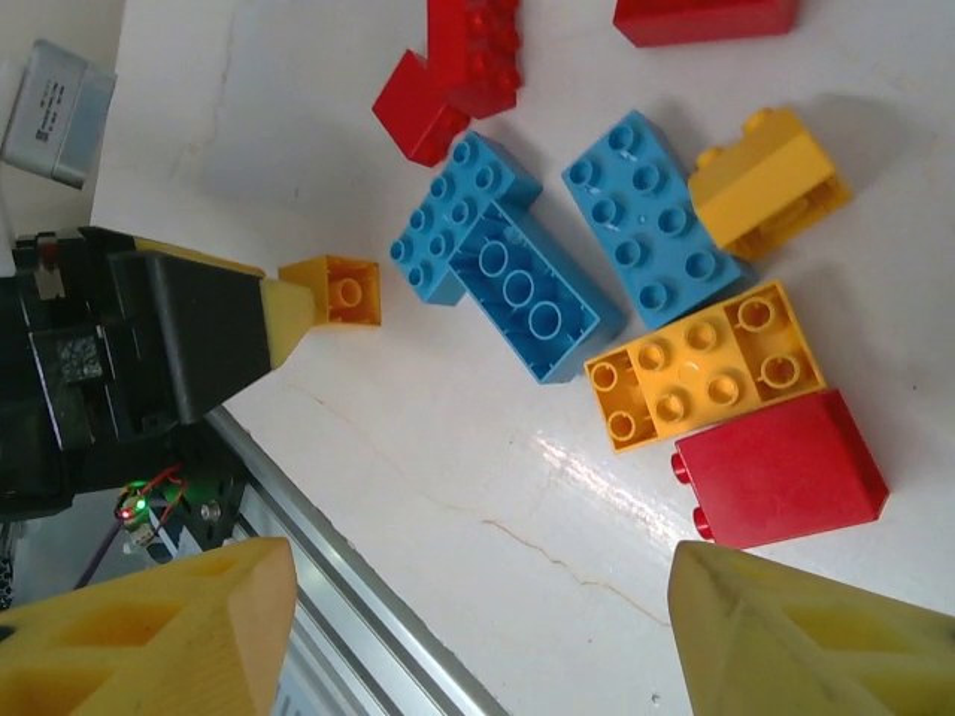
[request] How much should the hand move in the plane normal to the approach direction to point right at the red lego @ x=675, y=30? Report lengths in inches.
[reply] right 2.3 in / up 3.2 in
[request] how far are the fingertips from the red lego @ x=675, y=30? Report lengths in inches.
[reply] ~6.7 in
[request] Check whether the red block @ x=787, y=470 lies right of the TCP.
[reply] yes
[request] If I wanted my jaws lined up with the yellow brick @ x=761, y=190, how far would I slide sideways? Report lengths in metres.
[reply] right 0.070 m
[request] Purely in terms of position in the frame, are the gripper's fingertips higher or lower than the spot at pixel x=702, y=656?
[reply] higher
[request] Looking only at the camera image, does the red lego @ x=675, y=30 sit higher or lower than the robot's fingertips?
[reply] higher
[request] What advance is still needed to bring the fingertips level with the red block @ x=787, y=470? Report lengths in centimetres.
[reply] ~4.7 cm
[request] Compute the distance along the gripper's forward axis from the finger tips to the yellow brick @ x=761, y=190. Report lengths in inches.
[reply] ~3.2 in
